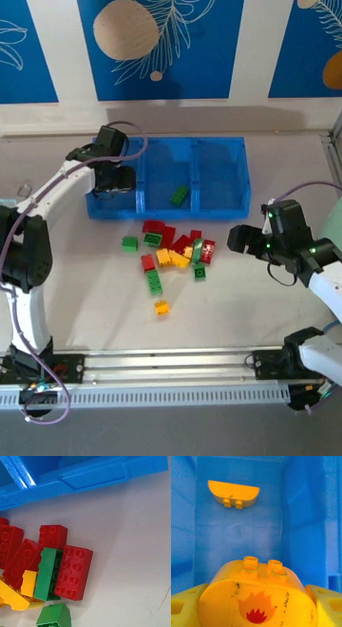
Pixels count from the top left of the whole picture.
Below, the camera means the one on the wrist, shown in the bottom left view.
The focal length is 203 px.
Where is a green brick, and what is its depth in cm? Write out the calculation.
Position in the image: (54, 620)
Edge pixels: (36, 622), (70, 619)
Size in the image = √((70 − 36)² + (622 − 619)²) = 34 px
Real size ≈ 4.3 cm
Depth = focal length × real size ÷ size in the image = 203 × 4.3 ÷ 34 = 25.7 cm
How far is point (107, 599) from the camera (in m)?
0.243
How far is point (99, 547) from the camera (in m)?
0.254
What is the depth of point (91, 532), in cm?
26.1
